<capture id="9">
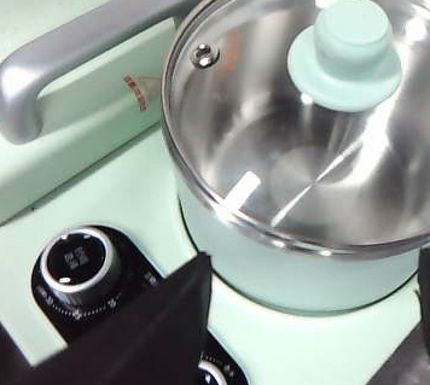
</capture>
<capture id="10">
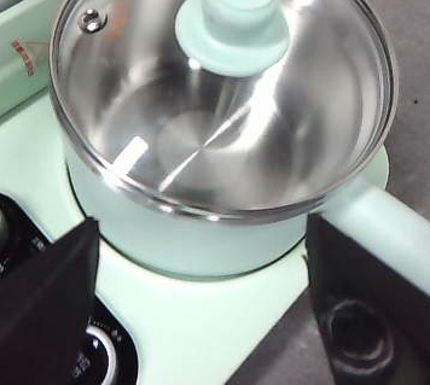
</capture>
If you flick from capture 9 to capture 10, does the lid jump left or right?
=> left
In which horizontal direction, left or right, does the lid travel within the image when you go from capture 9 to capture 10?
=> left
